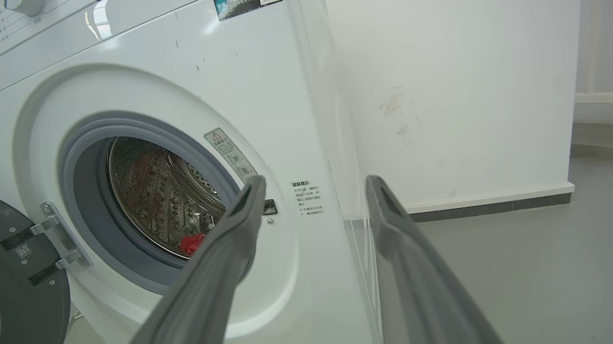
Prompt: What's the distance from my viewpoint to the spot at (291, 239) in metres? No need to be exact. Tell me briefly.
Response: It's roughly 0.36 metres from the lens.

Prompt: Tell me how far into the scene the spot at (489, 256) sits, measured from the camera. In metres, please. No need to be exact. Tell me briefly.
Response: The spot at (489, 256) sits about 0.74 metres away.

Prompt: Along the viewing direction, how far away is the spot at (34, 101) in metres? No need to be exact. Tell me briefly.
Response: Roughly 0.34 metres.

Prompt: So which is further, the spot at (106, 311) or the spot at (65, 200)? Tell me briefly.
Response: My answer is the spot at (106, 311).

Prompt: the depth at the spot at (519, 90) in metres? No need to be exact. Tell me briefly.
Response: Depth: 0.73 metres.

